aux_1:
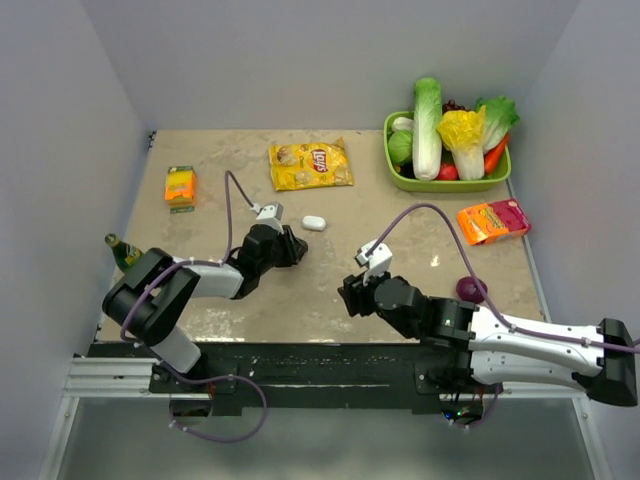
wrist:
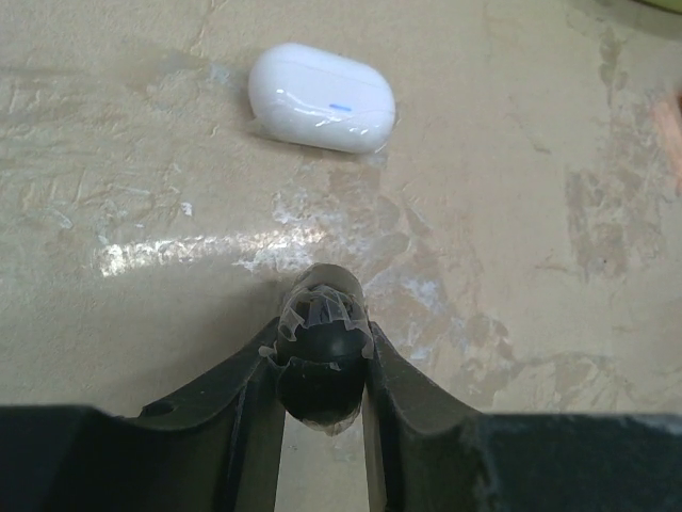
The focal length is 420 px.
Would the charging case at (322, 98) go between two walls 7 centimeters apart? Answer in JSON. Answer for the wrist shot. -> {"estimate": true}
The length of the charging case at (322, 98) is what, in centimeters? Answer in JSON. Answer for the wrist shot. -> {"estimate_cm": 6.5}
